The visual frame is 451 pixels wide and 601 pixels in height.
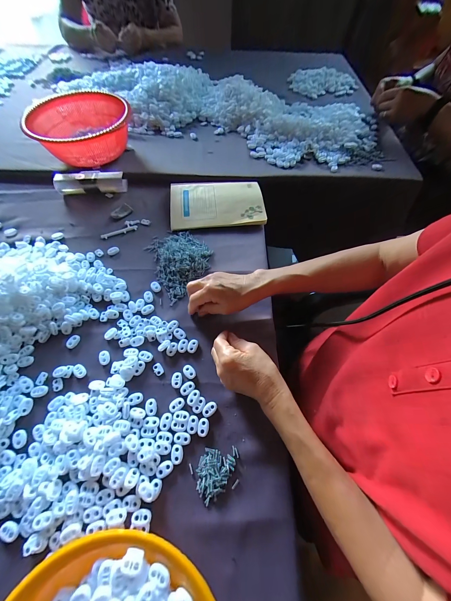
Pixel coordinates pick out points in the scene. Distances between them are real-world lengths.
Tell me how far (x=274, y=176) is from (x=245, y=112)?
10.40 inches

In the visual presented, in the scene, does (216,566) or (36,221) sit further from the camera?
(36,221)

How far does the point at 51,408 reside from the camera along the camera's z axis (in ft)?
1.07

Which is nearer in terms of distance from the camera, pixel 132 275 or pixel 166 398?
pixel 166 398

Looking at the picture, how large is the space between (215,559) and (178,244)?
0.46m

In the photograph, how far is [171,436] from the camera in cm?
30.9

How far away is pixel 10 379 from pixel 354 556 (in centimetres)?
47.9

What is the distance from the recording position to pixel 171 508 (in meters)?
0.28

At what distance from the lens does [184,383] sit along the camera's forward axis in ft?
1.12

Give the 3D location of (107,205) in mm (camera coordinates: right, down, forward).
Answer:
(-275, -220, 526)

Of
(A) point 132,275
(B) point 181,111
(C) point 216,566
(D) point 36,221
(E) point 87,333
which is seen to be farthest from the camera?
(B) point 181,111

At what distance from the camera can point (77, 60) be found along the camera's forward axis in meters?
0.96

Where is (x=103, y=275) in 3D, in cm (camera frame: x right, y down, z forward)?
(-23.0, -4.6, 42.7)

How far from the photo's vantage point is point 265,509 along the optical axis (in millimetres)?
275

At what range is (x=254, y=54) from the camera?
97.0 cm

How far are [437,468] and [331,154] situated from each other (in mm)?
688

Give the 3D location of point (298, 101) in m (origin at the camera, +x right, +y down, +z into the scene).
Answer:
(0.251, -0.683, 0.775)

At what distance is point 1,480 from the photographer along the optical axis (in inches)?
11.21

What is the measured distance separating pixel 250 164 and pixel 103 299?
49.0 cm

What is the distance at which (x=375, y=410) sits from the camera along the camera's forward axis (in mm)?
245

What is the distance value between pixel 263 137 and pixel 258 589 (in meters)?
0.87

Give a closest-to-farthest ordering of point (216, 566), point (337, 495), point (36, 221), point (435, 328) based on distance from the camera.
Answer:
point (435, 328)
point (337, 495)
point (216, 566)
point (36, 221)

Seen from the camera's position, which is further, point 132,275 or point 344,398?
point 132,275
